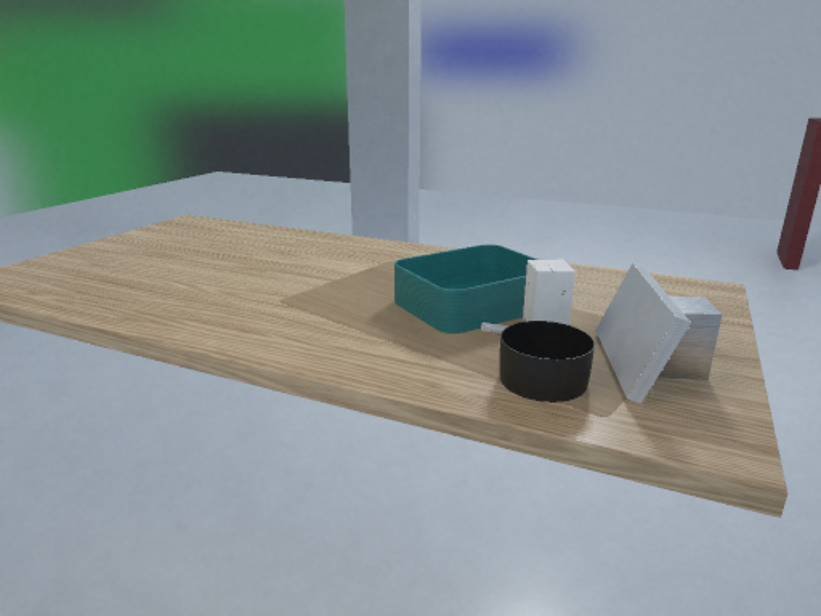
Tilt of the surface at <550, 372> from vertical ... 1°
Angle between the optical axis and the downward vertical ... 68°
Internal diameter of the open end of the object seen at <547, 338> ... 101 millimetres
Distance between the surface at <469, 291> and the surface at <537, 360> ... 191 millimetres
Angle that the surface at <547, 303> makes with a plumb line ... 0°
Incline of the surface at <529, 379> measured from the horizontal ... 88°
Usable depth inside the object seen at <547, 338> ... 46 millimetres
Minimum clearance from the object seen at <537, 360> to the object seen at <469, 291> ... 103 millimetres
